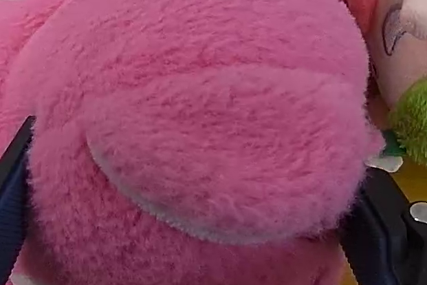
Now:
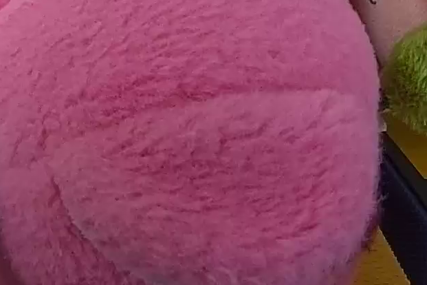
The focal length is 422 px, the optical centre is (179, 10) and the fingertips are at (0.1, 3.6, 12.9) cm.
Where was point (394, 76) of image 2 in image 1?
[403, 116]
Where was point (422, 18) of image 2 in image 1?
out of view
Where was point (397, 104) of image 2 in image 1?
[403, 139]
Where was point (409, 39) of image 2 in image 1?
[418, 86]
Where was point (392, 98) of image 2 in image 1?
[399, 133]
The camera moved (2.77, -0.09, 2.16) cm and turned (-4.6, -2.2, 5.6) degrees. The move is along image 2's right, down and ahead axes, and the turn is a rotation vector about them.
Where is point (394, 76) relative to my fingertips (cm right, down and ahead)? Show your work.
Match in image 1: (403, 116)
Lens distortion: too large to triangulate
Estimated depth ≈ 12.9 cm
Right of the camera ≈ 7.3 cm
Down from the camera ≈ 2.2 cm
Offset = (right, down, depth) − fingertips = (7.3, 2.2, 12.9) − (0.1, 3.6, 12.9) = (7.2, -1.4, 0.0) cm
Between the fingers? no
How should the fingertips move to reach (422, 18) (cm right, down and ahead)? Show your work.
Match in image 1: out of view, so can't triangulate
Estimated depth ≈ 12.0 cm
Right of the camera ≈ 7.8 cm
Down from the camera ≈ 0.3 cm
Offset = (right, down, depth) − fingertips = (7.8, 0.3, 12.0) − (0.1, 3.6, 12.9) = (7.7, -3.3, -0.9) cm
Between the fingers? no
